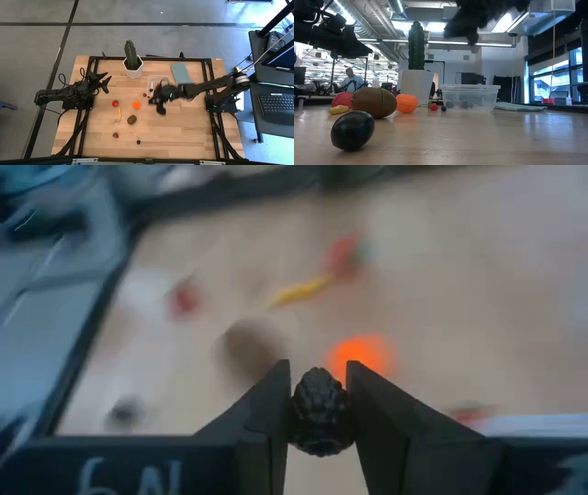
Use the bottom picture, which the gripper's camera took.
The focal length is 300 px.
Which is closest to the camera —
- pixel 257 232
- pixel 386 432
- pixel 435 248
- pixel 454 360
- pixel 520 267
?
pixel 386 432

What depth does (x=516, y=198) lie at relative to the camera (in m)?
0.372

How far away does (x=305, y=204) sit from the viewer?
1.498 ft

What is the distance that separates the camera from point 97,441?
3.6cm

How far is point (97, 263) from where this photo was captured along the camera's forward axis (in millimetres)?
472

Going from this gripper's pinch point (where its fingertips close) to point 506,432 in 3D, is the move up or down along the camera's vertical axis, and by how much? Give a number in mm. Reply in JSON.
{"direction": "down", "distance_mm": 62}

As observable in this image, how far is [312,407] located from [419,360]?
22.0 centimetres

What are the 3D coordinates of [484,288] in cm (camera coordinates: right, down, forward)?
(20.1, -4.2, 31.0)

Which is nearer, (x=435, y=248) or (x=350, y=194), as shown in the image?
(x=435, y=248)

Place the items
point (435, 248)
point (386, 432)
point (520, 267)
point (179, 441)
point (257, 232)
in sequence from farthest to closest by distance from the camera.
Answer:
point (257, 232) → point (435, 248) → point (520, 267) → point (386, 432) → point (179, 441)

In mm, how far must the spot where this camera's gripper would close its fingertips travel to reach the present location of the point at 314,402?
19

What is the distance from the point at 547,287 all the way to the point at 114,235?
58.7 cm

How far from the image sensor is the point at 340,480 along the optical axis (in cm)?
23.3

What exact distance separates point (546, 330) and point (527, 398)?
0.249ft

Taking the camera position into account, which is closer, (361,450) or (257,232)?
(361,450)

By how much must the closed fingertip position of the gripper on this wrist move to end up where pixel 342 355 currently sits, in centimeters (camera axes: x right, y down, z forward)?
(3.5, 0.7, 16.7)

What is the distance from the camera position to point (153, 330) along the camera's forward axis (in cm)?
37.2

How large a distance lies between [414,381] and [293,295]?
0.166 metres

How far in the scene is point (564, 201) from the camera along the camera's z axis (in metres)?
0.354

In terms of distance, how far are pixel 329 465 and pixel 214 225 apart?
0.393 metres

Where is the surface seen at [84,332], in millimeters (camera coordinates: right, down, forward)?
(-274, 5, 392)

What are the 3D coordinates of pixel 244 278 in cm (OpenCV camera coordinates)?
(-6.4, -6.7, 39.3)

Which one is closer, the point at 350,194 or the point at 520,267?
the point at 520,267

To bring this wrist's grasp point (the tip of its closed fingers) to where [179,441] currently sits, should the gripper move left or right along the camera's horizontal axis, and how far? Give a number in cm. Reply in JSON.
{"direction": "left", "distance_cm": 2.4}

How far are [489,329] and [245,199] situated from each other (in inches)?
15.69

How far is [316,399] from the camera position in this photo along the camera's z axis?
9.2 centimetres

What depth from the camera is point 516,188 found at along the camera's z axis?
0.382m
